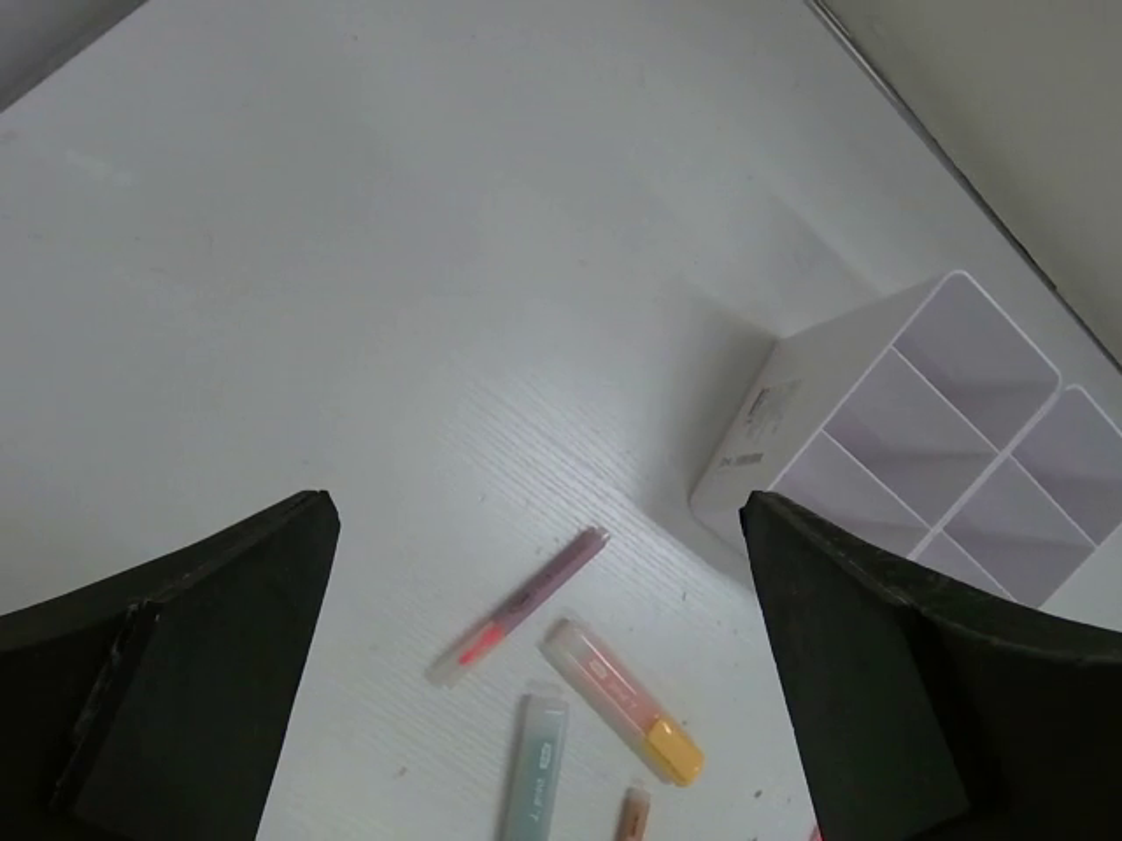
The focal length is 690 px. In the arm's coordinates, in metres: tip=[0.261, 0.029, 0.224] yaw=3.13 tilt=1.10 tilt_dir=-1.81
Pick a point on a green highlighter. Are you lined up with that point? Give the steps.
Green highlighter: pixel (532, 796)
Going straight down, the gripper lands at: (383, 527)
Gap right in the picture ≈ 0.078 m
Gap up in the picture ≈ -0.137 m
Picture right, in the arm's axes = (cos(yaw), sin(yaw)) = (cos(3.13), sin(3.13)) = (-1.000, 0.012)
Picture up, in the arm's axes = (-sin(yaw), cos(yaw)) = (-0.012, -1.000)
Move = gap right × picture right + gap up × picture up = 0.078 × (-1.000, 0.012) + (-0.137) × (-0.012, -1.000) = (-0.076, 0.138) m
Target = tip + move = (0.261, 0.029) + (-0.076, 0.138) = (0.185, 0.167) m
Distance to move = √((-0.076)² + 0.138²) = 0.158 m
Lined up (within 0.02 m)? 0.158 ≥ 0.02, so no
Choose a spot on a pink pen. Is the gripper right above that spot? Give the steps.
Pink pen: pixel (481, 640)
Going straight down, the gripper lands at: (383, 527)
Gap right in the picture ≈ 0.052 m
Gap up in the picture ≈ -0.058 m
Picture right, in the arm's axes = (cos(yaw), sin(yaw)) = (cos(3.13), sin(3.13)) = (-1.000, 0.012)
Picture up, in the arm's axes = (-sin(yaw), cos(yaw)) = (-0.012, -1.000)
Move = gap right × picture right + gap up × picture up = 0.052 × (-1.000, 0.012) + (-0.058) × (-0.012, -1.000) = (-0.051, 0.059) m
Target = tip + move = (0.261, 0.029) + (-0.051, 0.059) = (0.210, 0.088) m
Distance to move = √((-0.051)² + 0.059²) = 0.078 m
Lined up (within 0.02 m)? 0.078 ≥ 0.02, so no
